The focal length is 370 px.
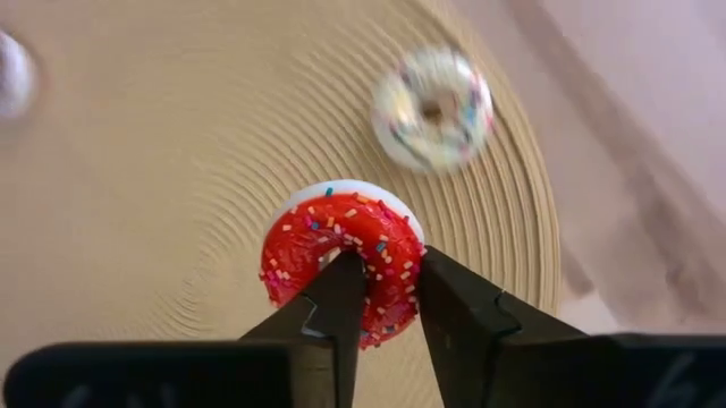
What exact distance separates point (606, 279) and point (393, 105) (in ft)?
0.398

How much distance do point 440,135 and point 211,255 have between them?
5.34 inches

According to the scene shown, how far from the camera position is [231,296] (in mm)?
200

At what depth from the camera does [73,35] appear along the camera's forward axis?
7.79 inches

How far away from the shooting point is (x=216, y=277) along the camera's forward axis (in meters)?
0.200

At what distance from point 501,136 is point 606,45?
0.054 metres

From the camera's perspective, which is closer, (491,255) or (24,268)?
(491,255)

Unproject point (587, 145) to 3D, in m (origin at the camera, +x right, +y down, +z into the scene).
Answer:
(0.097, -0.024, 0.157)

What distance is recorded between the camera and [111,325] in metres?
0.220

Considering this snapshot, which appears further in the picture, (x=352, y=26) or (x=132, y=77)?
(x=132, y=77)

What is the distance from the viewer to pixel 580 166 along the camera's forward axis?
0.158 m

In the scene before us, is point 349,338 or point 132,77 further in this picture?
point 132,77

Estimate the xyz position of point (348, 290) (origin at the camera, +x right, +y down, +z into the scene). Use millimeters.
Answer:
(-2, 18, 76)

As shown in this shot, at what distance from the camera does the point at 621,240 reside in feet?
0.522

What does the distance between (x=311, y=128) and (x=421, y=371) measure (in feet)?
0.432

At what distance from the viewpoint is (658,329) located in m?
0.161

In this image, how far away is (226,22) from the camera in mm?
180

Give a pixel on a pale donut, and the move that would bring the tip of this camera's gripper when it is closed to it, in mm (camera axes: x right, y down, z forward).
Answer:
[433,108], offset (19, -56, 40)
